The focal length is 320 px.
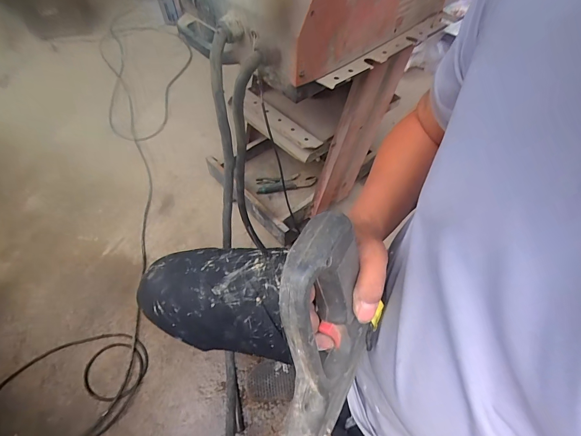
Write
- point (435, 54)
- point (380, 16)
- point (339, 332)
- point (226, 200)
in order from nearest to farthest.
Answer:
point (339, 332)
point (380, 16)
point (226, 200)
point (435, 54)

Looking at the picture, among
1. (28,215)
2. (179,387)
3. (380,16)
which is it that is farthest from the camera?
(28,215)

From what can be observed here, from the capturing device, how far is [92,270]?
45.62 inches

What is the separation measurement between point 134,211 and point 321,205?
830mm

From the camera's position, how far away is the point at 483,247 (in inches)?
8.82

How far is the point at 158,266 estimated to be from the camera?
518mm

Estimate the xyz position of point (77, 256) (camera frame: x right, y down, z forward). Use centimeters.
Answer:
(-78.3, 14.1, 119.6)

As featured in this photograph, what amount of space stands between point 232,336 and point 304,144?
53.7cm

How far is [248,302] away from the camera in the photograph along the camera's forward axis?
0.495 metres

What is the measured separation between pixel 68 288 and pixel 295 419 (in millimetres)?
1159

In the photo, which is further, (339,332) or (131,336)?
(131,336)

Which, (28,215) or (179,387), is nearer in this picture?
(179,387)

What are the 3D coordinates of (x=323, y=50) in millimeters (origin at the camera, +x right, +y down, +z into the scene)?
(58, -288, 561)

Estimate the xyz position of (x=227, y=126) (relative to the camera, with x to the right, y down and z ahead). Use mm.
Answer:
(-138, -199, 710)

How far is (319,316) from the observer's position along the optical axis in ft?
0.970

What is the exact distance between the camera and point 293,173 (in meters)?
1.253

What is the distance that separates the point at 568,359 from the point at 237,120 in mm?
633

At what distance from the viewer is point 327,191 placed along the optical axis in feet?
3.432

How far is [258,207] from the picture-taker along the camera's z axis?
1055mm

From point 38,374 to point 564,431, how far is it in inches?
48.82

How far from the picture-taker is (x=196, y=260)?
1.709ft

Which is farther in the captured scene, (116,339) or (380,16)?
(116,339)

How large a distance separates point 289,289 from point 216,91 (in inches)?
22.42
